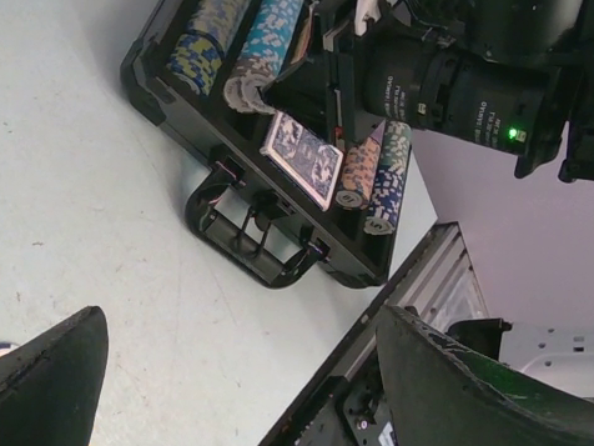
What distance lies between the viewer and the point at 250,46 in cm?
45.6

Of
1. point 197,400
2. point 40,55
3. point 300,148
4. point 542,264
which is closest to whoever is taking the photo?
point 40,55

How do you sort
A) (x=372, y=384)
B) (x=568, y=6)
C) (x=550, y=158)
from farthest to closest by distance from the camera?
1. (x=372, y=384)
2. (x=550, y=158)
3. (x=568, y=6)

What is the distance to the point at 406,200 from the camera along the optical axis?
2.449 feet

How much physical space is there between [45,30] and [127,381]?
0.852ft

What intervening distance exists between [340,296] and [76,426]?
19.20 inches

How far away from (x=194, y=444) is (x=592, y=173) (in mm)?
328

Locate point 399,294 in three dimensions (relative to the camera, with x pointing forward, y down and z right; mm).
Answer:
(695, 91, 129)

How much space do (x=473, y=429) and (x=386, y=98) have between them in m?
0.280

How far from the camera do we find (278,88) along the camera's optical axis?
0.411 meters

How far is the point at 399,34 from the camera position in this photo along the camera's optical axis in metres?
0.335

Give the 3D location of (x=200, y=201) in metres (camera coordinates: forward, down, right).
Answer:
(0.428, -0.017, -0.079)

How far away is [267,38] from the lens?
1.521ft

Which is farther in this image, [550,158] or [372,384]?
[372,384]

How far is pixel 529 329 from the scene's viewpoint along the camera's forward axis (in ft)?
1.693

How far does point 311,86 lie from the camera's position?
0.388 metres

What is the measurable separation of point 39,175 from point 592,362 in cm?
46.1

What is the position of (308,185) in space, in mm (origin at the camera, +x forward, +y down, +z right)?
(484, -33, 9)

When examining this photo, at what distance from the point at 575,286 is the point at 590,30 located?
2.057ft

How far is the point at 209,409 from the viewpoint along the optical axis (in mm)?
425

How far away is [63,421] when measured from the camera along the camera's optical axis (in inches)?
4.12

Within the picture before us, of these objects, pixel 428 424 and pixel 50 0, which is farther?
pixel 50 0

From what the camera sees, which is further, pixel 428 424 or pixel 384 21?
pixel 384 21
